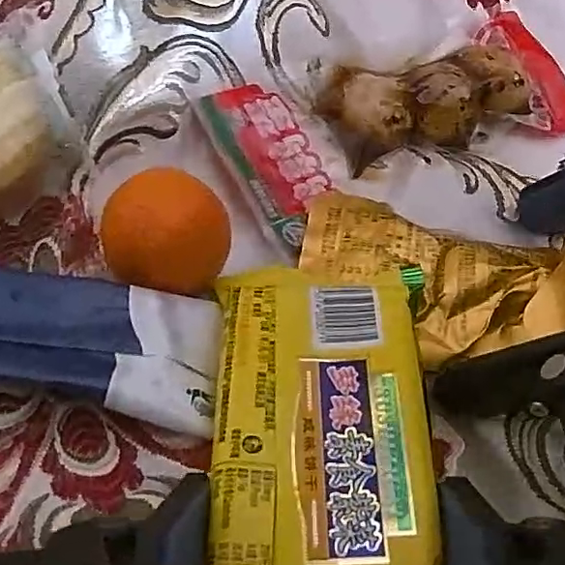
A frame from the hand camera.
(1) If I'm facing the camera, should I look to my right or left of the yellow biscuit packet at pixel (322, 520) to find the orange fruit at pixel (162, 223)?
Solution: Right.
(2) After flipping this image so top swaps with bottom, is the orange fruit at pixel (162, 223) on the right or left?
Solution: Left.
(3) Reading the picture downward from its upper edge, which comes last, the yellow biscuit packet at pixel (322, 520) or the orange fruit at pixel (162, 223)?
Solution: The yellow biscuit packet.
